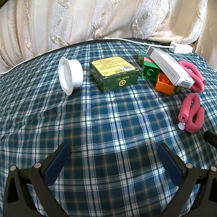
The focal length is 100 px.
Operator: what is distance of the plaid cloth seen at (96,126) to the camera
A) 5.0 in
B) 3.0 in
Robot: A
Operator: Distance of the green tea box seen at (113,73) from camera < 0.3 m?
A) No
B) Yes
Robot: B
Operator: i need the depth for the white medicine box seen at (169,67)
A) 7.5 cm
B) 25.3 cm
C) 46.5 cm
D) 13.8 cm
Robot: D
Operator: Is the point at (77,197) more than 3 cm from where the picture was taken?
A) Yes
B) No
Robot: A
